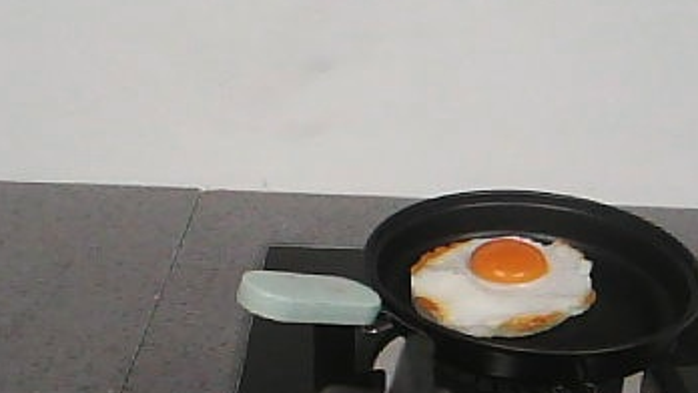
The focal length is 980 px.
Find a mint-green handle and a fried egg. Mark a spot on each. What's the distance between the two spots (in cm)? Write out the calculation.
Mint-green handle: at (285, 297), depth ≈ 39.1 cm
Fried egg: at (504, 287), depth ≈ 49.3 cm
Offset across the image ≈ 9.8 cm
Depth offset = 49.3 - 39.1 = 10.2 cm
Distance = √(offset across the image² + depth offset²) = √(9.8² + 10.2²) = 14.1 cm
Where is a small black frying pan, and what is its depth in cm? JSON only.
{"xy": [646, 277], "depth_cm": 51.2}
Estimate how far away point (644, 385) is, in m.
0.530
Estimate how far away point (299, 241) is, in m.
0.697
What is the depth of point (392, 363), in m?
0.496
